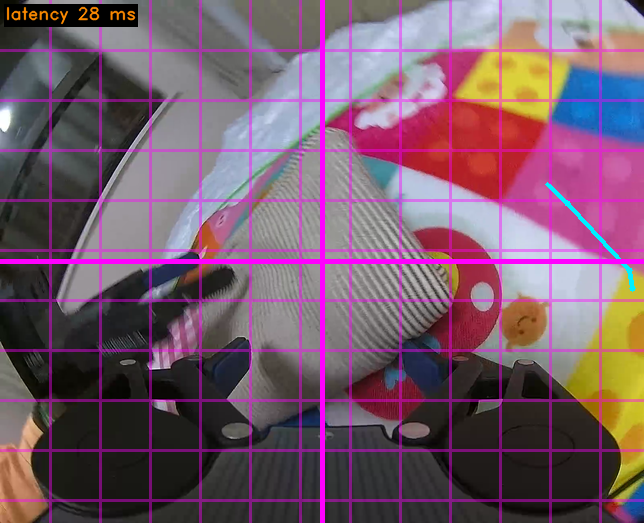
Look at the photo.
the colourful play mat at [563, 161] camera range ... 14.4cm.
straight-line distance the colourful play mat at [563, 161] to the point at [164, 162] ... 162.1cm.
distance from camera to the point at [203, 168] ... 146.0cm.
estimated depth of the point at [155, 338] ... 15.1cm.
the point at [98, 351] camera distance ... 13.0cm.
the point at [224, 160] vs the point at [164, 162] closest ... The point at [224, 160].
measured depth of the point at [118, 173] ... 118.5cm.
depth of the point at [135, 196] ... 127.9cm.
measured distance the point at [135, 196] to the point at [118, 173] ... 15.7cm.
